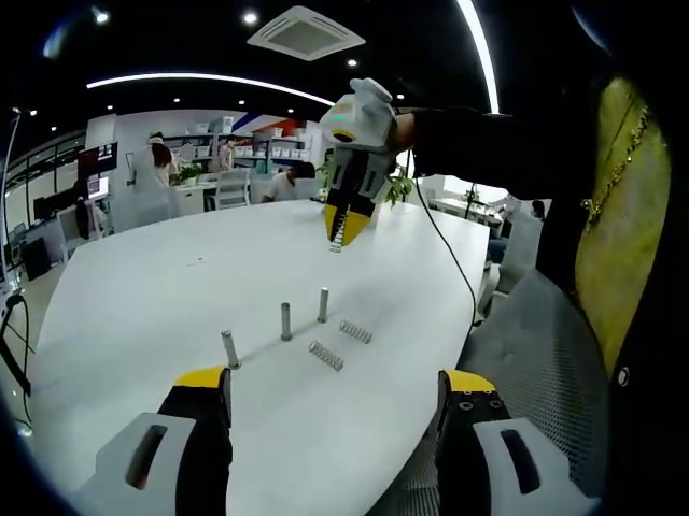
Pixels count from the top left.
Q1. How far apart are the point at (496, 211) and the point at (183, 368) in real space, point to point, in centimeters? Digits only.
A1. 380.3

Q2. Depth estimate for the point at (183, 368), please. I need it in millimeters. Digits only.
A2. 222

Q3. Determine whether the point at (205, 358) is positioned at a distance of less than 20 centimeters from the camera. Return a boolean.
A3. false

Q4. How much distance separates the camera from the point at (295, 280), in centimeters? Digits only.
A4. 47.3

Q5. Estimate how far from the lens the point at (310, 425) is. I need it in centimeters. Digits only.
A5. 19.2

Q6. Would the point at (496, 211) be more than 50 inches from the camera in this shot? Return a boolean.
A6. true

